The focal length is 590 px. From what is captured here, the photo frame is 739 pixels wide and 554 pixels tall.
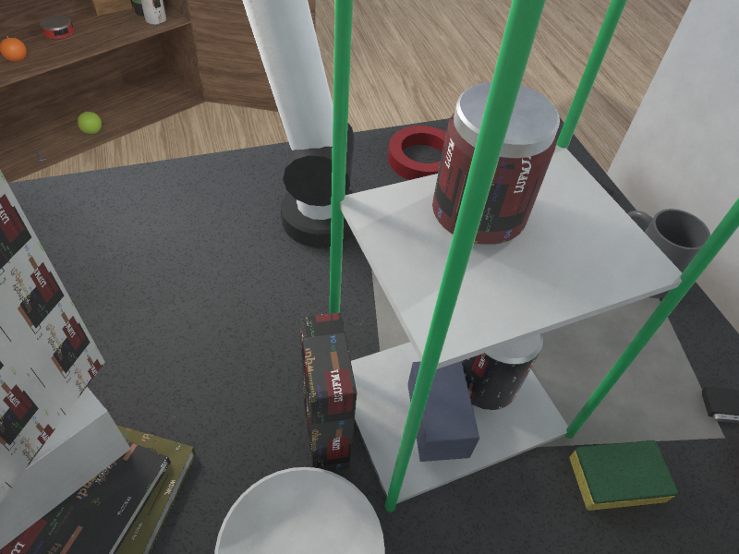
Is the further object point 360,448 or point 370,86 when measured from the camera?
point 370,86

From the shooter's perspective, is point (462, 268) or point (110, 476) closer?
point (462, 268)

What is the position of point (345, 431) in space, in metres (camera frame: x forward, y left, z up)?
(0.560, 0.022, -0.146)

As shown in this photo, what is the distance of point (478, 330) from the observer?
1.360 feet

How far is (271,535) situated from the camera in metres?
0.583

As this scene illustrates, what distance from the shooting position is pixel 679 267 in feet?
2.493

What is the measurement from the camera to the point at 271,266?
0.804 m

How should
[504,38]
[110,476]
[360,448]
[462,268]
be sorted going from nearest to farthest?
[504,38] < [462,268] < [110,476] < [360,448]

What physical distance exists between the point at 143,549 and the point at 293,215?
44.3 cm

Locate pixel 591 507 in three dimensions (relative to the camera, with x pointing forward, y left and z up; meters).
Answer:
(0.614, -0.230, -0.238)

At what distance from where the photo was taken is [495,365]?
60.4 centimetres

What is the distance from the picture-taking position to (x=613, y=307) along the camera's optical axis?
44.1 cm

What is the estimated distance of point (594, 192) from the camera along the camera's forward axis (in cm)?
51.4

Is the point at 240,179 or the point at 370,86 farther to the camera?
the point at 370,86

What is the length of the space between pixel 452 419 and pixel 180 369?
0.321 m

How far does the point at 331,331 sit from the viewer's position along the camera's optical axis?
541mm

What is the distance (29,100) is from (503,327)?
202.6cm

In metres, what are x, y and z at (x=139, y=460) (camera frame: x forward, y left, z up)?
(0.592, 0.229, -0.183)

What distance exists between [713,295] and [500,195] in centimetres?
88.2

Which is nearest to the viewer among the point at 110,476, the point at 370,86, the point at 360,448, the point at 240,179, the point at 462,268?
the point at 462,268

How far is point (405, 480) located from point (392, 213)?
30.0 cm

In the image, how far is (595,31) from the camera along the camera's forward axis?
2.593 meters

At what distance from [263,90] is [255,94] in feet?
0.127
